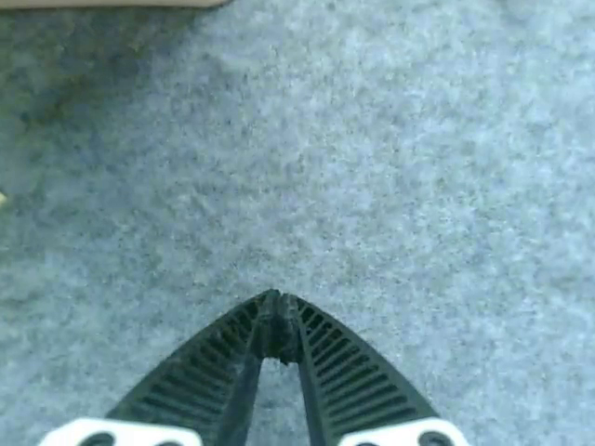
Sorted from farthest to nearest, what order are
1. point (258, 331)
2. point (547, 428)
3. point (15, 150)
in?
point (15, 150)
point (547, 428)
point (258, 331)

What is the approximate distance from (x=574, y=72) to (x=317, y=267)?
0.374 feet

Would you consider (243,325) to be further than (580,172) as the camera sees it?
No

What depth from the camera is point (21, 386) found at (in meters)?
0.136

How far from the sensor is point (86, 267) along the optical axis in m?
0.142

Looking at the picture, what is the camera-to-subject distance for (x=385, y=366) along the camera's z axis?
9.4 centimetres

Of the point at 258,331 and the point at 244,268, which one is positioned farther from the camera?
the point at 244,268

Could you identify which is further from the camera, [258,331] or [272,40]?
[272,40]

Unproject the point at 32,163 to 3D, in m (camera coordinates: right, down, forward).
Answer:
(-0.098, -0.022, 0.149)

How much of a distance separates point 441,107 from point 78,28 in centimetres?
13.7

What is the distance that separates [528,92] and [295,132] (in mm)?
83

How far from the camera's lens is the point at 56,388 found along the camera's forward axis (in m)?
0.135

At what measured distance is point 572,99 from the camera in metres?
0.146

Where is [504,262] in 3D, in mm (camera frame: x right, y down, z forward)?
(64, 13, 137)

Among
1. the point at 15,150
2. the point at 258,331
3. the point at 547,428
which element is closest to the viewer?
the point at 258,331

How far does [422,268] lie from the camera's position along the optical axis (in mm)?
138

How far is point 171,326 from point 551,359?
122 mm

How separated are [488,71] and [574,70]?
3.0 cm

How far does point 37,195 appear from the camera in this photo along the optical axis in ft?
0.480

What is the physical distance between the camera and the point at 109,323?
138 millimetres

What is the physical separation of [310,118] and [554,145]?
3.30 inches

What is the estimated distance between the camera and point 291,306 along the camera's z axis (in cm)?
11.9

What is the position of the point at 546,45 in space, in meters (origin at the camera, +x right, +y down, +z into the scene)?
(0.085, -0.064, 0.150)
